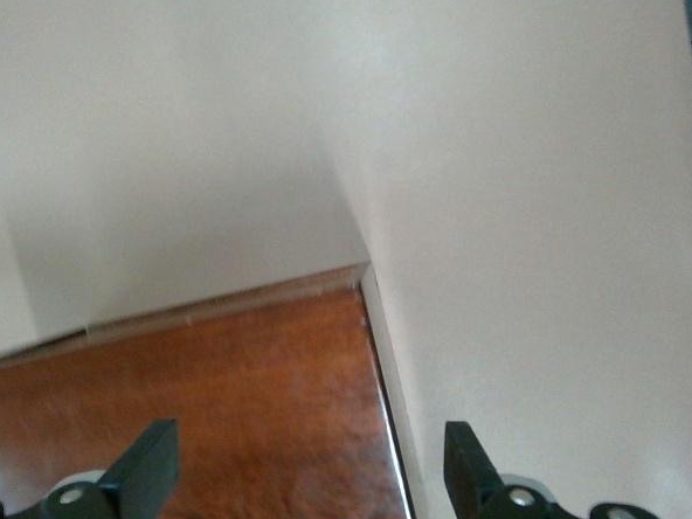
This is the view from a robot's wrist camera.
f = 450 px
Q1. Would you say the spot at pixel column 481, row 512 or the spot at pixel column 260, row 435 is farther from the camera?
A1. the spot at pixel column 260, row 435

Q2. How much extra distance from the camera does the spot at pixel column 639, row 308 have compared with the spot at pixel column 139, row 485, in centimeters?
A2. 35.2 cm

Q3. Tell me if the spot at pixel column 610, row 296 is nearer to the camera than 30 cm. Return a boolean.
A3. false

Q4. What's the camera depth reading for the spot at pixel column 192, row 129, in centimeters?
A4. 49.9 cm

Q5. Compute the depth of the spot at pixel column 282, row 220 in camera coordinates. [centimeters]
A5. 49.6 cm

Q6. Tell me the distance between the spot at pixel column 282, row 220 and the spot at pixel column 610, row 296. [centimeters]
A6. 35.6 cm

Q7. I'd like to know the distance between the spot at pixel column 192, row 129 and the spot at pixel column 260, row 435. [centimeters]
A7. 35.1 cm

